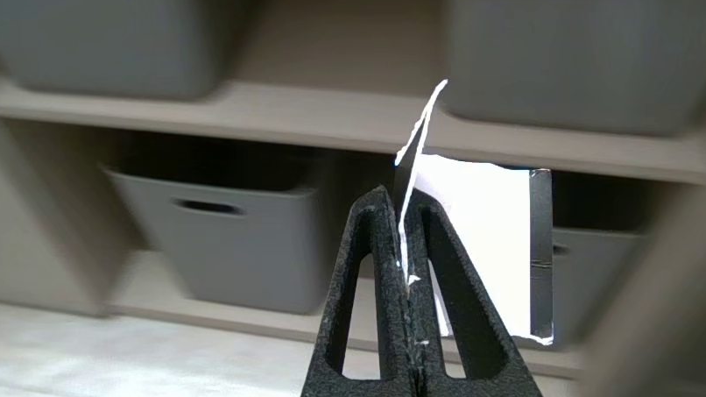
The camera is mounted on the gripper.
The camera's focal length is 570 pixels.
Operator: Estimate how far the surface at (x=183, y=115) lies from the surface at (x=28, y=33) in the physical scene.
Robot: 15.7 centimeters.
Operator: Please tell me the depth of the surface at (x=503, y=151) as seen from the camera.
Robot: 53.0 centimeters.
Operator: Any idea how far the surface at (x=487, y=23) is from the surface at (x=204, y=250)?
Robot: 48.9 centimeters.
